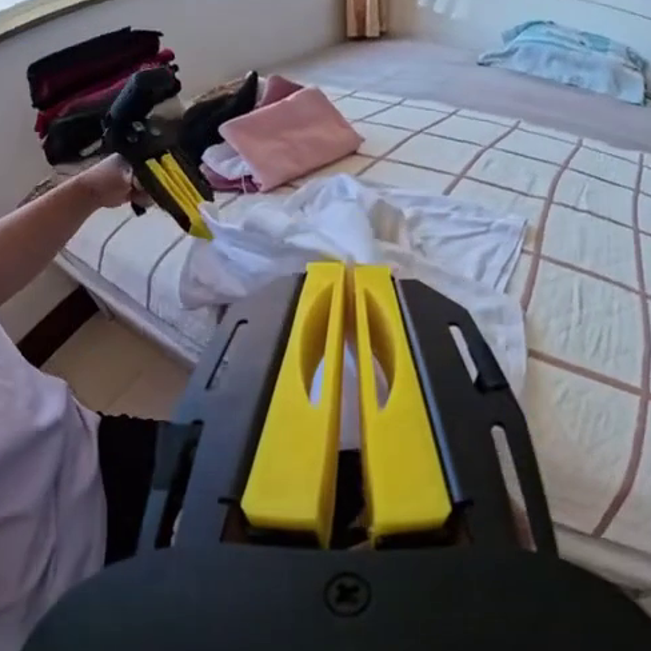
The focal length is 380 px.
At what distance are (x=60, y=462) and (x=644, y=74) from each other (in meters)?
2.410

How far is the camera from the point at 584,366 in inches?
13.69

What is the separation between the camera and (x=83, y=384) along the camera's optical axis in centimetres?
111.9

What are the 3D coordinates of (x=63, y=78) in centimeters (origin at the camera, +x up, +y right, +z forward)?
(51.7, -57.3, 58.5)

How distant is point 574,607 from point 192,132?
2.663ft

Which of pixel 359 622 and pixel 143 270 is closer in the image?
pixel 359 622

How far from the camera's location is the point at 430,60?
1349mm

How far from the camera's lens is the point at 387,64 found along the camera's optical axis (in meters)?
1.311

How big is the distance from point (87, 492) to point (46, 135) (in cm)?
85.1

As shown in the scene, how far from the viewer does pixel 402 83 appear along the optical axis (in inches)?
43.89

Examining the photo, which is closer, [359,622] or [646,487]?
[359,622]

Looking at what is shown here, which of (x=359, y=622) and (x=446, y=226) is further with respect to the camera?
(x=446, y=226)

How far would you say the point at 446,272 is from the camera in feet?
1.394

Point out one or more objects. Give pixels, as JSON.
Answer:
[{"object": "shirt", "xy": [383, 230]}]

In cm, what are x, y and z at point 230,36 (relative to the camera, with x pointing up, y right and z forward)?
(115.9, -41.0, 123.1)

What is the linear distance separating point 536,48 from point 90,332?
85.65 inches

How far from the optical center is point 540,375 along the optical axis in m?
0.352

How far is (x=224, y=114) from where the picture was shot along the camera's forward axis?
0.628 meters
